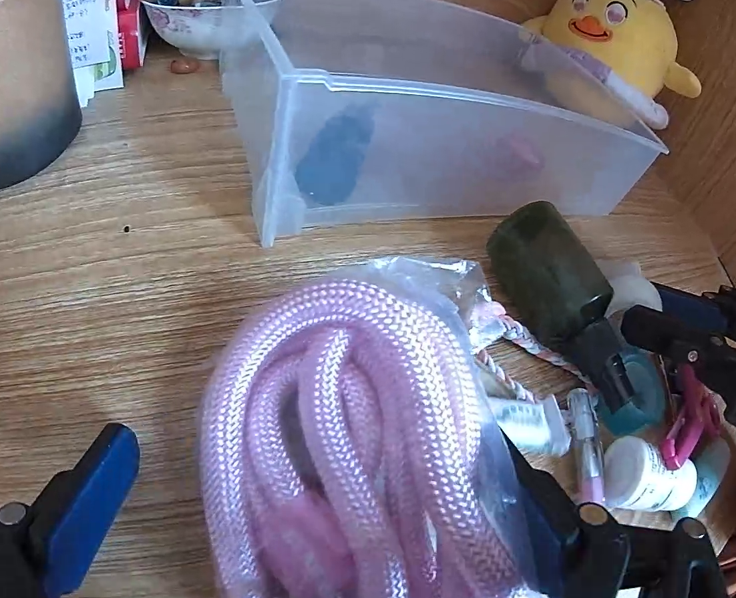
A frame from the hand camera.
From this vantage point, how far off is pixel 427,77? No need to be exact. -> 294 mm.
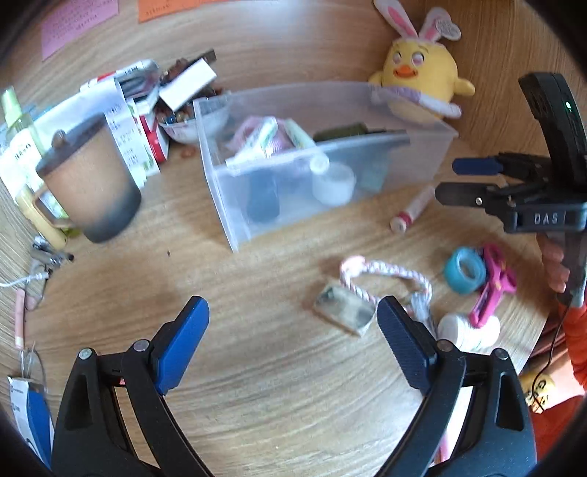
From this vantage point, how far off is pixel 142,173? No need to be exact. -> 235 mm.
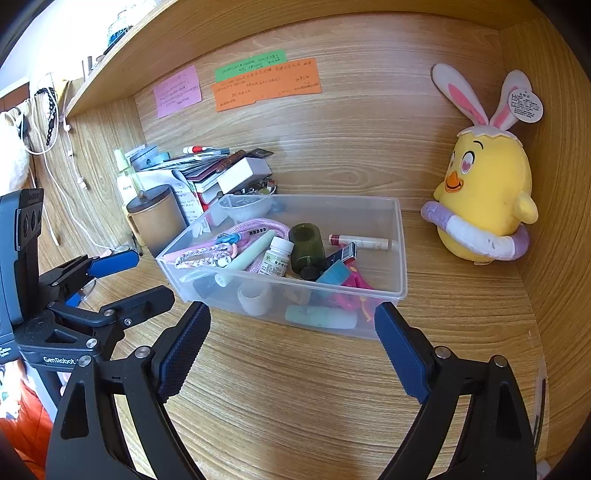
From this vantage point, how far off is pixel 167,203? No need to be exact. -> 335 mm.
